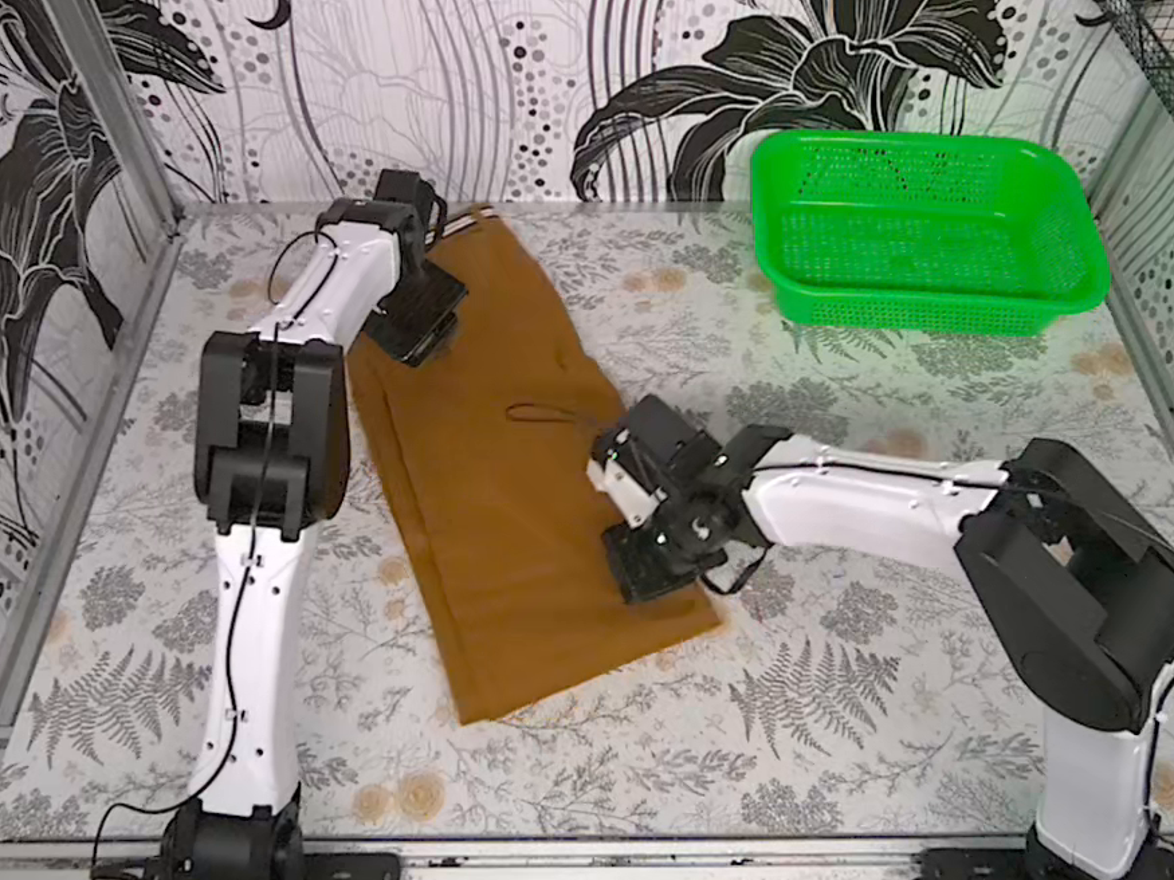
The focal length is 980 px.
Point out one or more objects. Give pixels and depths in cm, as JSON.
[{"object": "green plastic basket", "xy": [862, 232], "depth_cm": 121.1}]
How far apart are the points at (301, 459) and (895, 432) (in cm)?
64.8
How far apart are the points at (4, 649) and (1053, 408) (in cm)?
108.8
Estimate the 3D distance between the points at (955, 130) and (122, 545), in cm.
103.5
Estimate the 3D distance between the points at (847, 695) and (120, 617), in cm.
66.5
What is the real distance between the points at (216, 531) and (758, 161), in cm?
75.9
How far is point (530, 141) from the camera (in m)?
1.20
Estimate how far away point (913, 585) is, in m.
0.92
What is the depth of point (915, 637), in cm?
88.8
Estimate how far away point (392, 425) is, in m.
1.00
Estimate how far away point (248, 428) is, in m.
0.68
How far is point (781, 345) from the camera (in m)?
1.10
